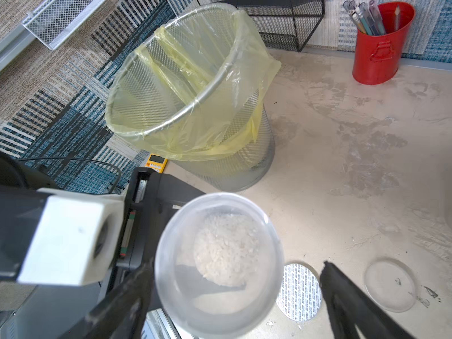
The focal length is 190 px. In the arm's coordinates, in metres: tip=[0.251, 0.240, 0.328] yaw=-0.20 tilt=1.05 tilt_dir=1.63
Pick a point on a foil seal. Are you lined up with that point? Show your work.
Foil seal: at (299, 293)
Spot straight below the gripper: (307, 285)
Offset right in the image ≈ -0.015 m
Offset up in the image ≈ -0.011 m
Image right, in the arm's axes = (cos(yaw), sin(yaw)) = (cos(-0.20), sin(-0.20)) = (0.980, -0.199)
Image up, in the arm's axes = (-sin(yaw), cos(yaw)) = (0.199, 0.980)
Move = offset right · image right + offset up · image up = -0.015 · (0.980, -0.199) + (-0.011) · (0.199, 0.980) = (-0.017, -0.008) m
New position = tip + move = (0.251, 0.240) + (-0.017, -0.008) = (0.234, 0.232) m
Length of the move = √((-0.017)² + (-0.008)²) = 0.019 m
Lined up (within 0.02 m)? 0.019 < 0.02, so yes
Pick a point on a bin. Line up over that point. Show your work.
Bin: at (198, 103)
Spot straight below the gripper: (307, 285)
Offset right in the image ≈ -0.068 m
Offset up in the image ≈ 0.174 m
Image right, in the arm's axes = (cos(yaw), sin(yaw)) = (cos(-0.20), sin(-0.20)) = (0.980, -0.199)
Image up, in the arm's axes = (-sin(yaw), cos(yaw)) = (0.199, 0.980)
Move = offset right · image right + offset up · image up = -0.068 · (0.980, -0.199) + 0.174 · (0.199, 0.980) = (-0.032, 0.184) m
New position = tip + move = (0.251, 0.240) + (-0.032, 0.184) = (0.219, 0.424) m
Length of the move = √((-0.032)² + 0.184²) = 0.187 m
Lined up already (within 0.02 m)? 0.187 ≥ 0.02, so no
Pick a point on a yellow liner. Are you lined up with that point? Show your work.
Yellow liner: at (233, 58)
Spot straight below the gripper: (307, 285)
Offset right in the image ≈ -0.021 m
Offset up in the image ≈ 0.223 m
Image right, in the arm's axes = (cos(yaw), sin(yaw)) = (cos(-0.20), sin(-0.20)) = (0.980, -0.199)
Image up, in the arm's axes = (-sin(yaw), cos(yaw)) = (0.199, 0.980)
Move = offset right · image right + offset up · image up = -0.021 · (0.980, -0.199) + 0.223 · (0.199, 0.980) = (0.024, 0.223) m
New position = tip + move = (0.251, 0.240) + (0.024, 0.223) = (0.275, 0.463) m
Length of the move = √(0.024² + 0.223²) = 0.224 m
Lined up (within 0.02 m)? 0.224 ≥ 0.02, so no
